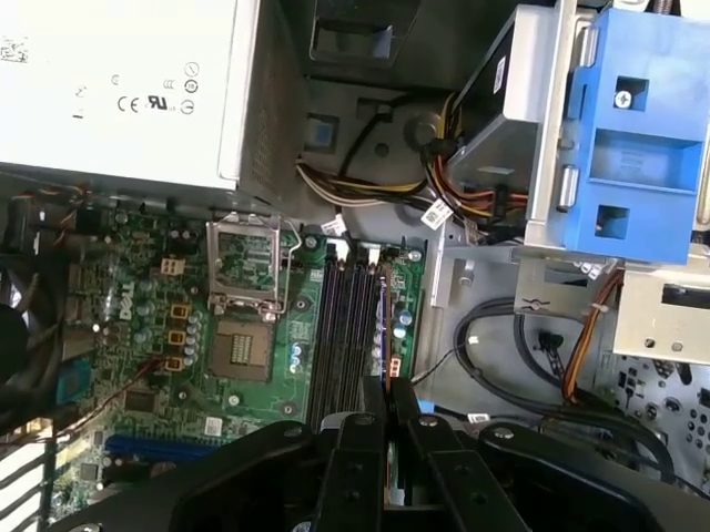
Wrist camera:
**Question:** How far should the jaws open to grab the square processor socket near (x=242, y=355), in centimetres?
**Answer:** around 4.0 cm

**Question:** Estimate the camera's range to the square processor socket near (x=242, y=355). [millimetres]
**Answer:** around 304 mm

